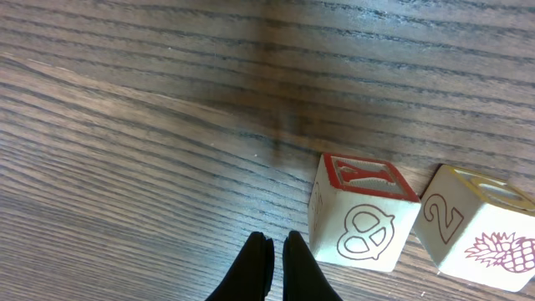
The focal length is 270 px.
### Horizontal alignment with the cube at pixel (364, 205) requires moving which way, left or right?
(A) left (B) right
B

